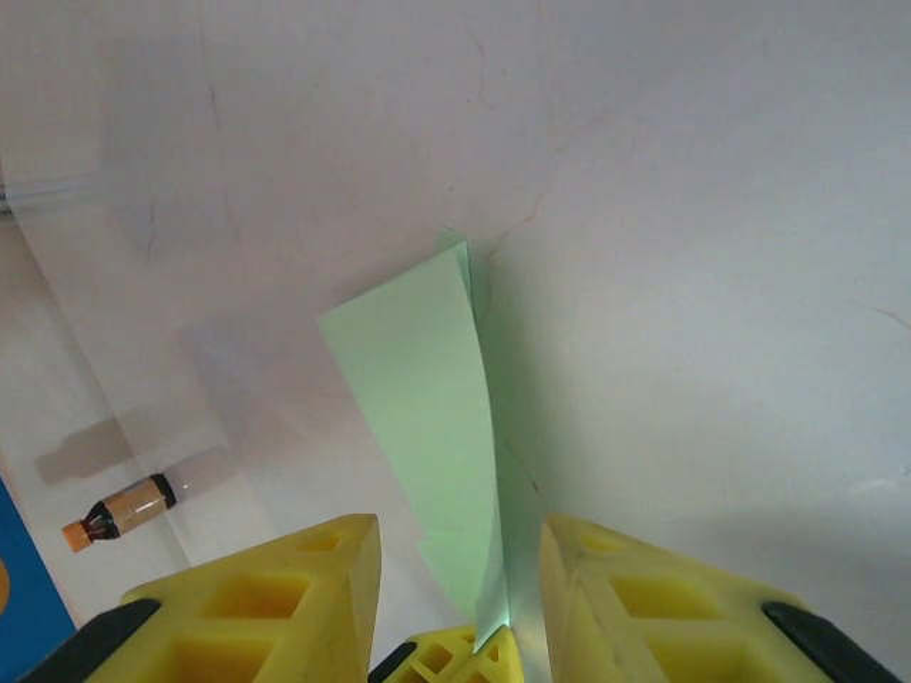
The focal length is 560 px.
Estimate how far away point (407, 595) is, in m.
0.282
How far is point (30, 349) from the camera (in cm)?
71.4
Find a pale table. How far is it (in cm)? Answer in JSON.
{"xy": [685, 286], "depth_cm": 12.5}
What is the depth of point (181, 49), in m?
0.251
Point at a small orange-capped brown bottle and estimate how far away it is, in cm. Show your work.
Position in the image: (125, 510)
Opposite edges: (109, 495), (127, 532)
Size in pixels = √((127 - 109)² + (532 - 495)²) = 41 px
Physical size ≈ 4.3 cm
Depth = focal length · physical size / size in pixels = 560 · 4.3 / 41 = 58.7 cm
